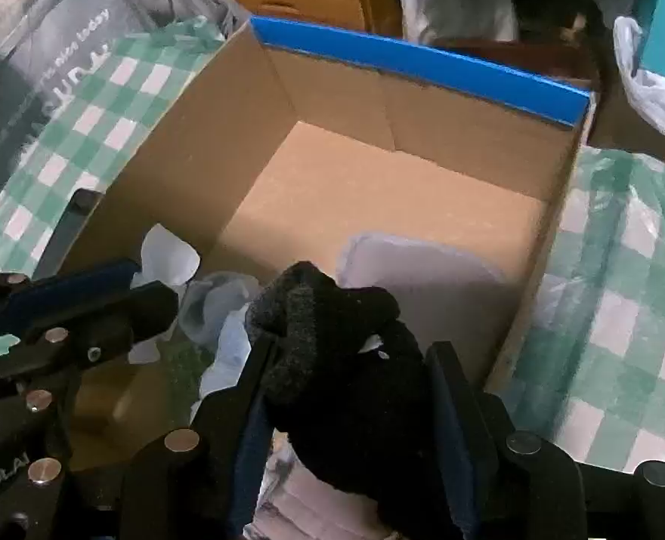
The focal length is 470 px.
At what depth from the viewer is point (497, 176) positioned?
29.3 cm

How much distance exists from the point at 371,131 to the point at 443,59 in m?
0.110

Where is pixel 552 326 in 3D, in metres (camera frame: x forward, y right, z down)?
(0.256, 0.130, 0.035)

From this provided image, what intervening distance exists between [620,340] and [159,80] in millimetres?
477

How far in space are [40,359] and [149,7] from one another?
2.715 ft

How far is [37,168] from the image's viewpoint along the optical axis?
43.7 cm

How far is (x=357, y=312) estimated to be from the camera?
12.3cm

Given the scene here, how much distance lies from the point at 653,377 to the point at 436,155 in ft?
0.684

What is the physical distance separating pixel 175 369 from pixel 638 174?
34.9cm

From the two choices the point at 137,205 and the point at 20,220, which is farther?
the point at 20,220

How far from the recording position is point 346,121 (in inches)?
13.18

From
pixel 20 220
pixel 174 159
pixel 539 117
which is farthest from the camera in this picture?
pixel 20 220

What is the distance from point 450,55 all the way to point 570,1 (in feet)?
2.185

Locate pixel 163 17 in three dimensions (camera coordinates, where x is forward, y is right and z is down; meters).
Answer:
(0.717, -0.313, -0.451)

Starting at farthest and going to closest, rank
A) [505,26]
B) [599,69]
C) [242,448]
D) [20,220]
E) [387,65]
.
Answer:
[505,26]
[599,69]
[20,220]
[387,65]
[242,448]

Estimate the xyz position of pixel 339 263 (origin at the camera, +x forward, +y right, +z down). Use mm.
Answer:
(289, 4, -4)

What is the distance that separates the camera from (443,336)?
0.843ft

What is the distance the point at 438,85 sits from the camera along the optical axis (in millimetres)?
244

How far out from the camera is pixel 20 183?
0.434 m

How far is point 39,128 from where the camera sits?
0.482 m

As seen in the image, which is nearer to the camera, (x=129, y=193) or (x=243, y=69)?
(x=129, y=193)

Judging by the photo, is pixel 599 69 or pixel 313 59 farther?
pixel 599 69

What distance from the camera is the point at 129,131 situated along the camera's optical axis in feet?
1.414
